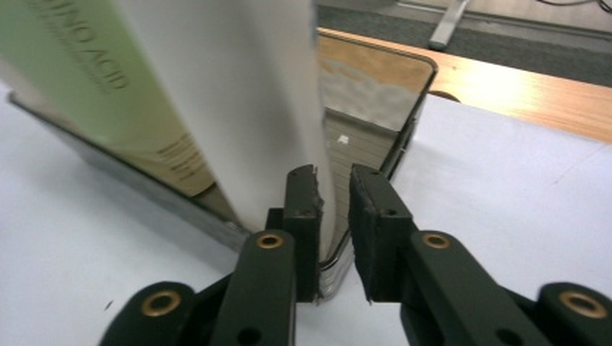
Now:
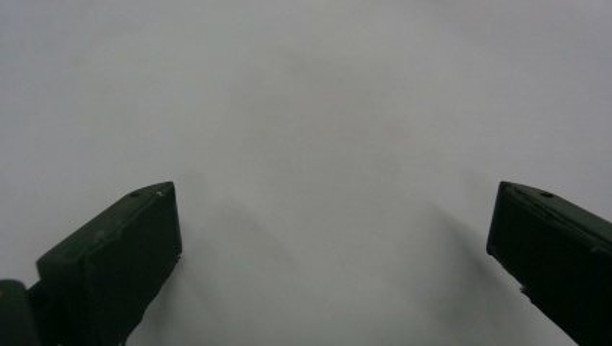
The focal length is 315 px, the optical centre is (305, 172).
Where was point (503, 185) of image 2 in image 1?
on the gripper
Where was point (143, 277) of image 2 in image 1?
on the gripper
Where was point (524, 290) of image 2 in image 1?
on the gripper
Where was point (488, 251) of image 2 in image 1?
on the gripper
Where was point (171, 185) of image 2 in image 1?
on the gripper
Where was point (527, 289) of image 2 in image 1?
on the gripper
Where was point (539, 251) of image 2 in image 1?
on the gripper
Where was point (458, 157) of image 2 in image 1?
out of view
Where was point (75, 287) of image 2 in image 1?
on the gripper
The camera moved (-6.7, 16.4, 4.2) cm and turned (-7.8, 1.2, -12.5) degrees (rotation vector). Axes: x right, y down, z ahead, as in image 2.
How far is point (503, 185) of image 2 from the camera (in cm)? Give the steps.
In image 1: it moves with the camera, so can't triangulate
Depth ≈ 8.0 cm
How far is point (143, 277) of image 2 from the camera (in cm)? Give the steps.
In image 1: it moves with the camera, so can't triangulate
Depth ≈ 6.9 cm
